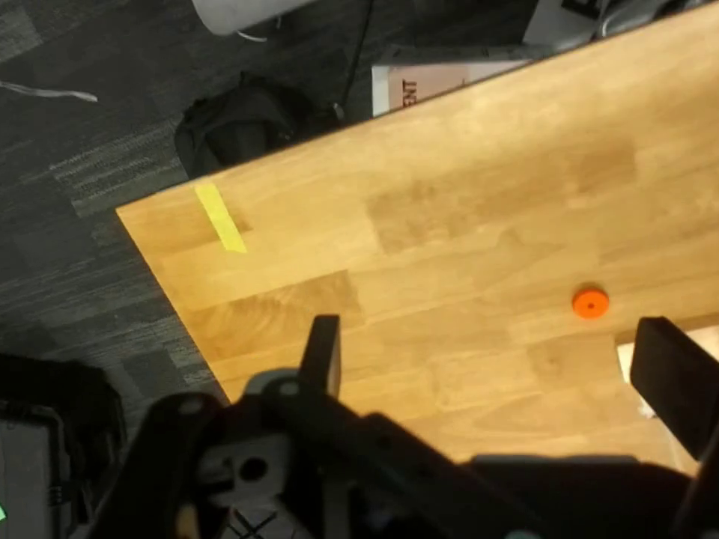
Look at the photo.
- the surface at (44, 435) depth (from camera) (centimetres): 162
- straight-line distance the surface at (44, 435) to the surface at (58, 25) (centimetres): 112
- depth to the surface at (41, 142) (centimetres): 157
- 3D dist the surface at (128, 358) to the surface at (294, 241) (centimetres): 149
